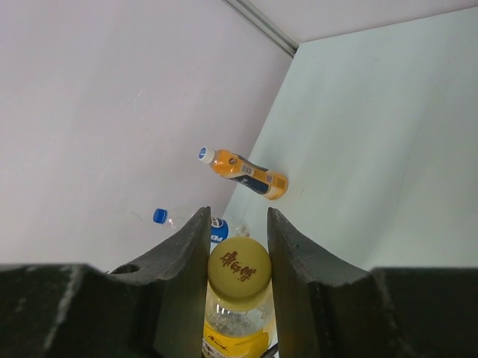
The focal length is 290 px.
[request] if the fingers only open to 0.023 metres, is the tall yellow-orange bottle located at [267, 183] too wide for them?
[reply] Yep
[request] If someone slid the tall yellow-orange bottle located at [267, 183] over to the tall yellow bottle located at [231, 283], would it travel up or down in the frame?
[reply] down
[request] How does the white cap located at [206, 154] compare with the yellow cap located at [240, 268] in distance from the camera? Answer closer or farther.
[reply] farther
